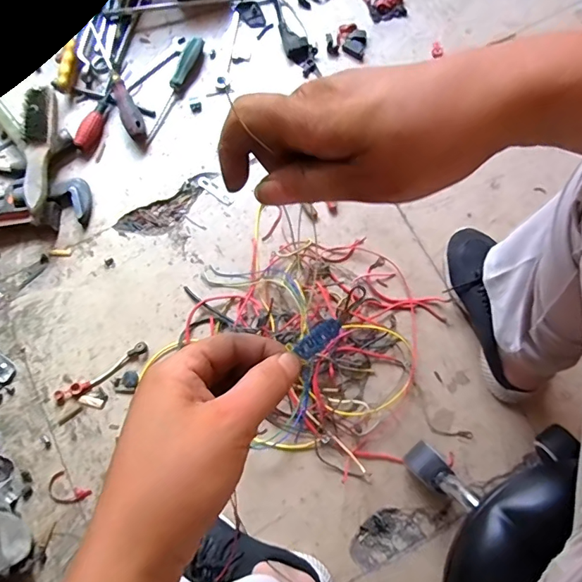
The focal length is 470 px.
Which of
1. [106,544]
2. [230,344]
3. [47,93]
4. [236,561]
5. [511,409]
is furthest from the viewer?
[47,93]

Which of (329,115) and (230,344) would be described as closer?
(329,115)

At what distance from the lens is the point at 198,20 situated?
2.638ft

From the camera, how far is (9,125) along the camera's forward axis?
74.0 cm

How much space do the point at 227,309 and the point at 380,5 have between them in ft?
1.882

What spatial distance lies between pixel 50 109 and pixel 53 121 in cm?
4.0

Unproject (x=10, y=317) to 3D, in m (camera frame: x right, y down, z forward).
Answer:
(-0.415, 0.039, 0.699)

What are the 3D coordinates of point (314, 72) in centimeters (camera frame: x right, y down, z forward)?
(3.9, -36.1, 78.1)

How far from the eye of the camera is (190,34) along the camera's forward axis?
79.3 centimetres

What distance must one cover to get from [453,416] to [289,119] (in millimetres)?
550

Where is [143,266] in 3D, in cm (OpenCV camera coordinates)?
(-22.2, -3.7, 70.9)

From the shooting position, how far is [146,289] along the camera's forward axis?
703 millimetres

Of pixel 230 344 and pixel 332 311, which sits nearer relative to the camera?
pixel 230 344

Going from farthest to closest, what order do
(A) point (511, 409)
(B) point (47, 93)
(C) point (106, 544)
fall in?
(B) point (47, 93), (A) point (511, 409), (C) point (106, 544)

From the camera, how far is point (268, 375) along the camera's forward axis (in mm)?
237

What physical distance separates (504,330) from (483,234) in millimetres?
175

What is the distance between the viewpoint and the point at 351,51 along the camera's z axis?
778mm

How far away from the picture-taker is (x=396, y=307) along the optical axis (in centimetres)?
68.4

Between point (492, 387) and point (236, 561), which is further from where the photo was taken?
point (492, 387)

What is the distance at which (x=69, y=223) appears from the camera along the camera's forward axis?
2.396ft

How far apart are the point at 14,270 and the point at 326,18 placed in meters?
0.650

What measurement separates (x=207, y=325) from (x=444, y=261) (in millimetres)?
359

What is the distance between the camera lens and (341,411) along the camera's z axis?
0.631m
